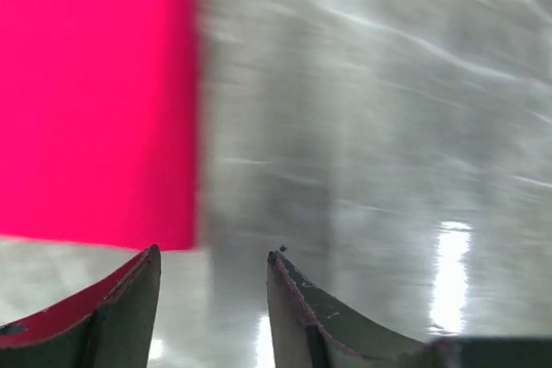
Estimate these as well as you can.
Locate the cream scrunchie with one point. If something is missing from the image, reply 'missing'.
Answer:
missing
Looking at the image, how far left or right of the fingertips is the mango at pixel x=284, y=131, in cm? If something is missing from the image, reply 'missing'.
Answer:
missing
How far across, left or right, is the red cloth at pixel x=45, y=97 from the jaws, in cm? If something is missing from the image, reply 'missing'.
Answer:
left 9.2 cm
